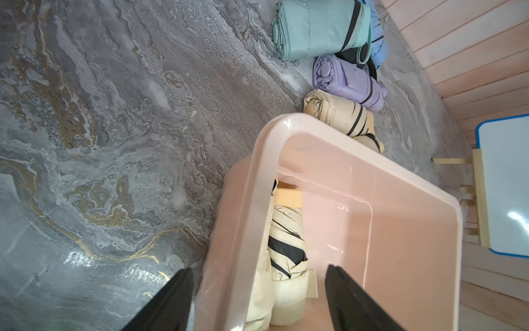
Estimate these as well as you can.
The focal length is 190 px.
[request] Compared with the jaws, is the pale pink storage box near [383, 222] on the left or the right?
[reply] right
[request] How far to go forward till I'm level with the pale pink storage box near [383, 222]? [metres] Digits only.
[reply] 0.15
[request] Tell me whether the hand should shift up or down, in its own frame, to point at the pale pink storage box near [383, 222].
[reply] down
